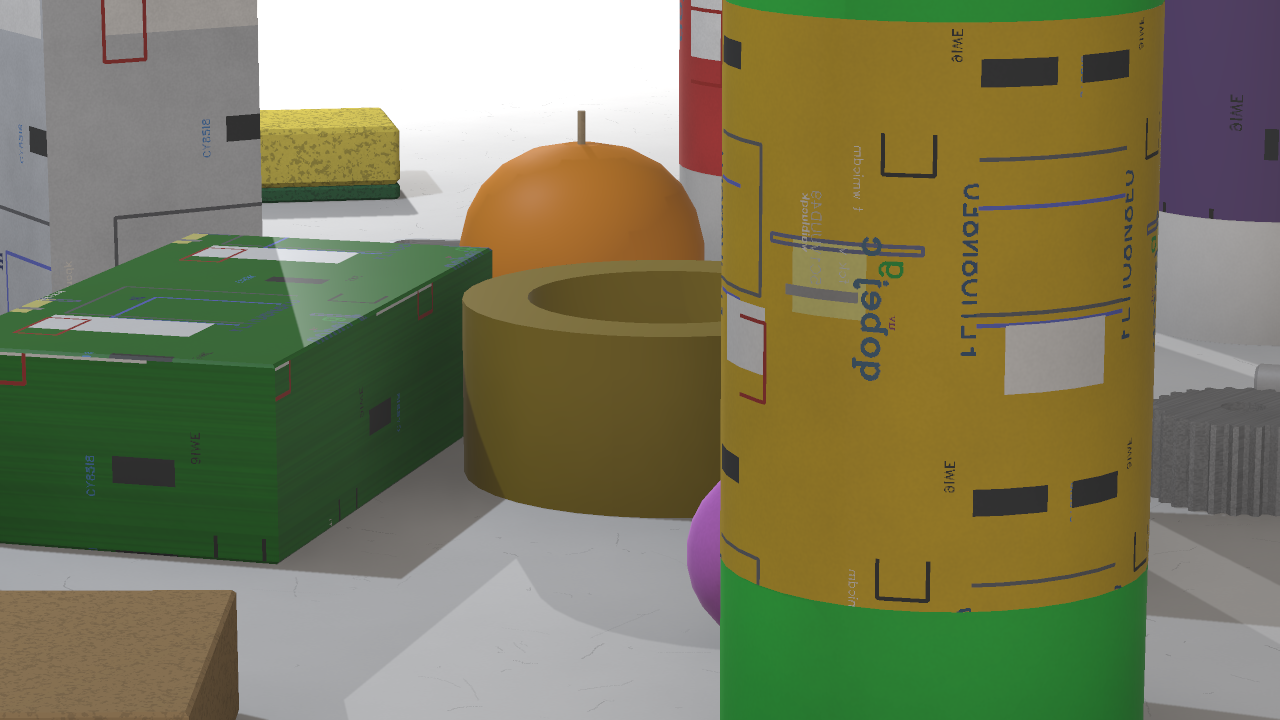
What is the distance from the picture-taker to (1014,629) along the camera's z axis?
2.298 feet

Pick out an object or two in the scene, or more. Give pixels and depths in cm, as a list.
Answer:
- gear [1217, 451]: 93.1 cm

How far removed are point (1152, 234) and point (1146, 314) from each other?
1.6cm

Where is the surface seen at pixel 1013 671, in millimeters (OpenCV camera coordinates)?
(73, 61, 702)

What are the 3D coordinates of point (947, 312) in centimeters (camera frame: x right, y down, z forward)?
(5.9, -0.9, 68.5)

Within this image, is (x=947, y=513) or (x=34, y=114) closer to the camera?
(x=947, y=513)

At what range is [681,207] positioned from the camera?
1091mm

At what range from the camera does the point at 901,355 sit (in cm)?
68.8

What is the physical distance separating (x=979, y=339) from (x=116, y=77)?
467 millimetres

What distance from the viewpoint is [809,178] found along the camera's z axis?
2.264 ft

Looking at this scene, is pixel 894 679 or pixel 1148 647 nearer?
pixel 894 679

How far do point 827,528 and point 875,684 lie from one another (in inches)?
1.27

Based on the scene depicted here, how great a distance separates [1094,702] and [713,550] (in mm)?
115

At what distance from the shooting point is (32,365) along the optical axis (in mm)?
892

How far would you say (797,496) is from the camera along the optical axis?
0.705m

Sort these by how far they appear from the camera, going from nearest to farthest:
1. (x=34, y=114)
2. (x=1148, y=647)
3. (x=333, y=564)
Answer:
(x=1148, y=647) < (x=333, y=564) < (x=34, y=114)

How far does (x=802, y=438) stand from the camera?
70.1 cm

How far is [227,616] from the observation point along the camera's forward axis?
0.744 m
